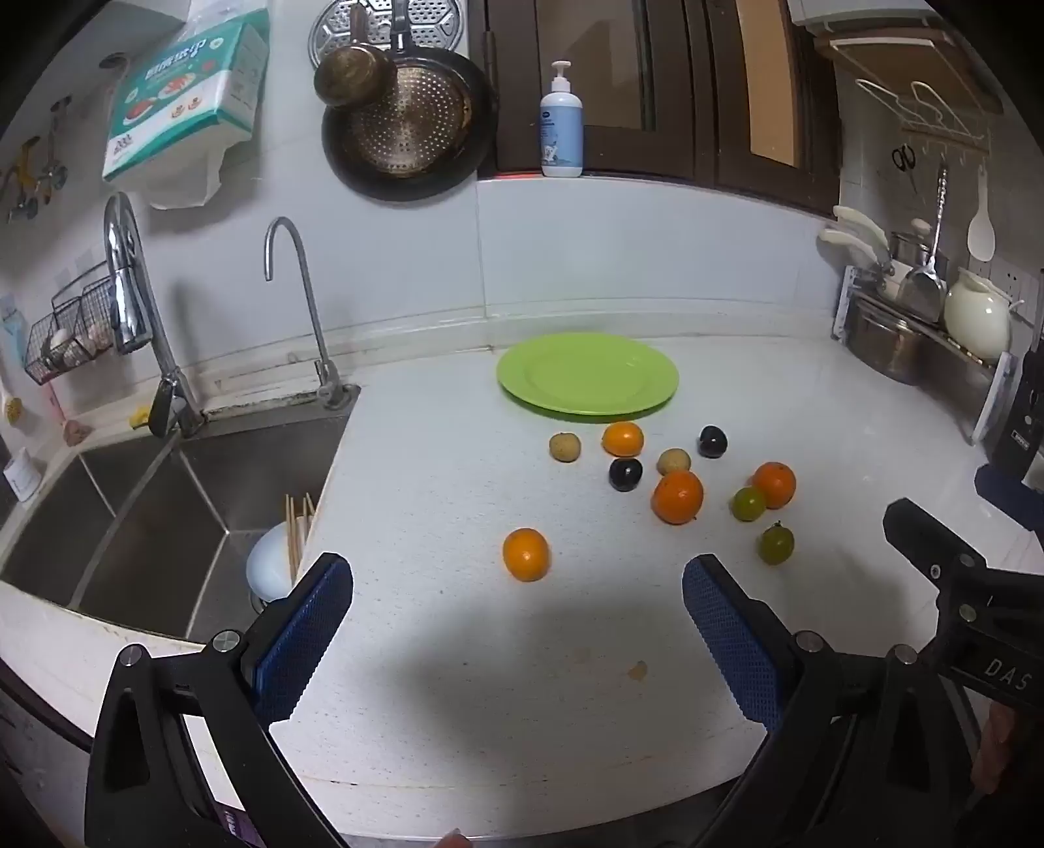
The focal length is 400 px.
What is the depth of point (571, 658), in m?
0.207
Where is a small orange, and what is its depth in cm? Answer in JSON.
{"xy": [679, 490], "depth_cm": 27.0}
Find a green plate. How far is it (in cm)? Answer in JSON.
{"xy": [563, 372], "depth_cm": 48.5}
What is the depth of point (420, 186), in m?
0.419
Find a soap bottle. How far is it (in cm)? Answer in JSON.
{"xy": [560, 110], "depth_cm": 39.5}
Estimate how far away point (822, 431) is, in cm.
37.3
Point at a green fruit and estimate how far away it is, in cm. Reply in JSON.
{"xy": [748, 501], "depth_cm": 27.1}
